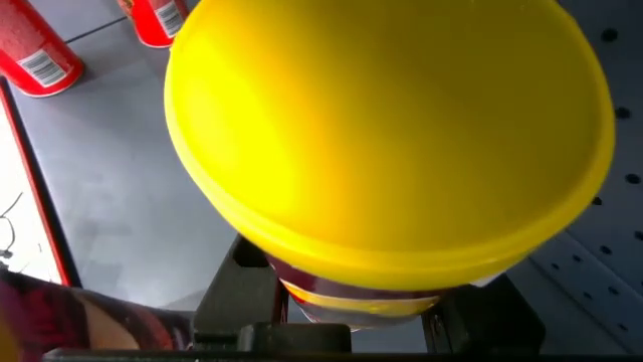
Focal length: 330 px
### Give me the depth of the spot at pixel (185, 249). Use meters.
0.264

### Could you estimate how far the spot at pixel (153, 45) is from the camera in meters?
0.367

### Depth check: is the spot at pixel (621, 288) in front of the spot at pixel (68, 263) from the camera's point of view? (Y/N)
Y

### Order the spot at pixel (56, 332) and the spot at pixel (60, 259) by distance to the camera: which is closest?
spot at pixel (56, 332)

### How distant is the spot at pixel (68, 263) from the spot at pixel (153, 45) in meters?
0.240

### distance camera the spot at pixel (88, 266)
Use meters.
0.259

